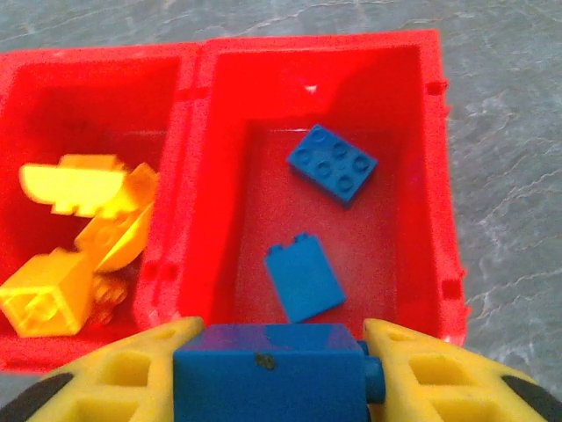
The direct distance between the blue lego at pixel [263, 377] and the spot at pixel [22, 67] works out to 22.6 centimeters.
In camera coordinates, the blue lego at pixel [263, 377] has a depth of 6.8 centimeters.
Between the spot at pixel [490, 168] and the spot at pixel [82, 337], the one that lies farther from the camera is the spot at pixel [490, 168].
